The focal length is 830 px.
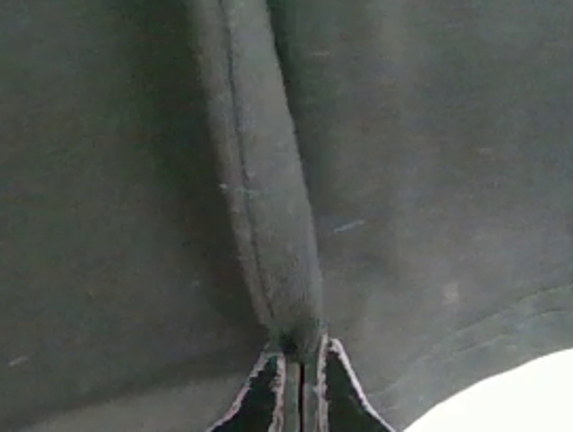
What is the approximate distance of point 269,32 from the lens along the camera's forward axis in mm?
121

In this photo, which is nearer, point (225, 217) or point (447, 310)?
point (225, 217)

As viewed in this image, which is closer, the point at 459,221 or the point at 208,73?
the point at 208,73

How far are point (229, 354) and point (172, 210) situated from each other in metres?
0.04

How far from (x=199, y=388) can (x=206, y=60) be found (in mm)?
67

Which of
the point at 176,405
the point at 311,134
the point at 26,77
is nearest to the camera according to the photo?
the point at 26,77

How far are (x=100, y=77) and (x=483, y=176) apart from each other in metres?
0.08

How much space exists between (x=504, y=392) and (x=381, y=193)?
105 millimetres

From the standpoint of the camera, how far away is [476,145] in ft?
0.50

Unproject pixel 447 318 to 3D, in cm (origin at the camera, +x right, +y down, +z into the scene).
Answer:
(3.4, 2.2, 17.6)

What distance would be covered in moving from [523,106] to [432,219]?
1.04 inches

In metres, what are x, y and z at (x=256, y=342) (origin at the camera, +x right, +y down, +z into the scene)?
(-0.006, 0.024, 0.156)

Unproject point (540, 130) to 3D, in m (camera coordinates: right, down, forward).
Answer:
(0.048, -0.016, 0.157)

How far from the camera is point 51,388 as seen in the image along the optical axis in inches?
5.69

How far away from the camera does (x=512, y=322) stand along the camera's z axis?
7.29 inches

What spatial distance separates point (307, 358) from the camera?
132 mm

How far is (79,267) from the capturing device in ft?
0.44

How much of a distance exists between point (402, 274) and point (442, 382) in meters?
0.04

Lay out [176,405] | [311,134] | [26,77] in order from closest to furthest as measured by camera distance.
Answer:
1. [26,77]
2. [311,134]
3. [176,405]

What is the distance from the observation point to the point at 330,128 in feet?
0.44

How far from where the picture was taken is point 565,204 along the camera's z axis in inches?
6.81

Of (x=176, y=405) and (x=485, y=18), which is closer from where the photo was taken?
(x=485, y=18)

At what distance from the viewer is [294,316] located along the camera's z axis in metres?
0.15
